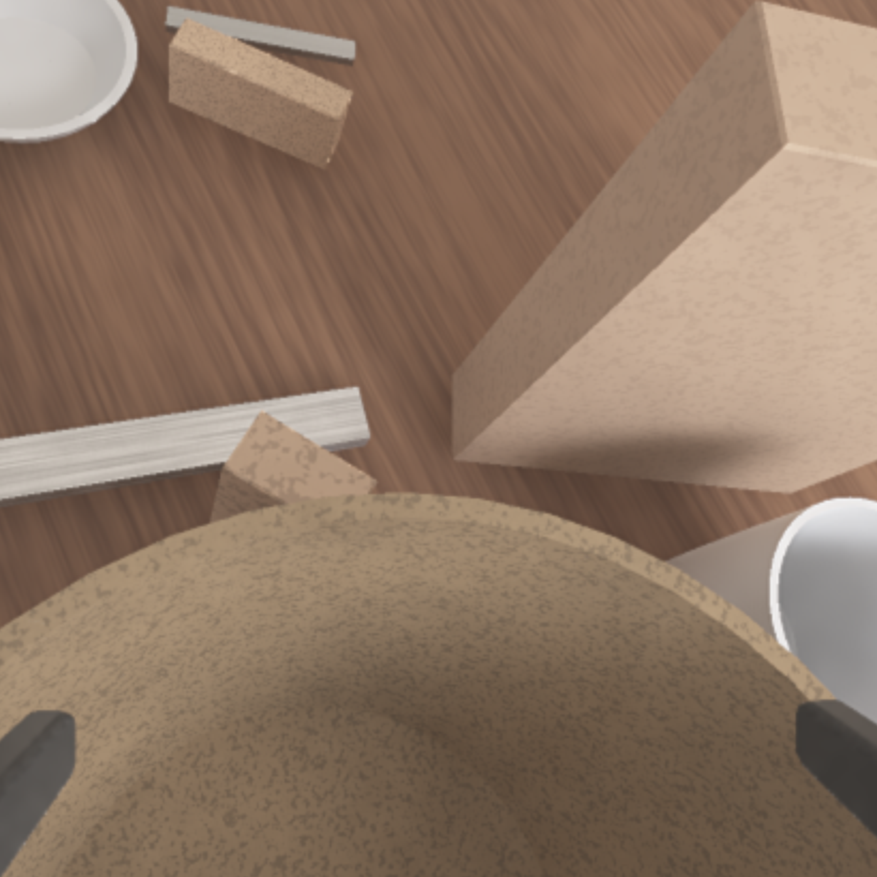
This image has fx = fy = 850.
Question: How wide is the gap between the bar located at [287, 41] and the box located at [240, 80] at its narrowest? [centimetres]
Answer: 2.1 centimeters.

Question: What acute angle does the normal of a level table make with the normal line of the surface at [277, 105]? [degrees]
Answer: 89°.

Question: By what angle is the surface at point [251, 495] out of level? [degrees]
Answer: 89°.

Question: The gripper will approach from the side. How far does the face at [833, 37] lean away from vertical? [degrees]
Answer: 90°.

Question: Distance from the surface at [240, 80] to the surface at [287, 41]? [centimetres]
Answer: 5.8 centimeters.

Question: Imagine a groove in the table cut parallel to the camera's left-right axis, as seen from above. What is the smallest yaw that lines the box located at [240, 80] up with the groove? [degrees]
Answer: 17°.

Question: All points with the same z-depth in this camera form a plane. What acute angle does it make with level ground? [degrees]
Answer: 26°.

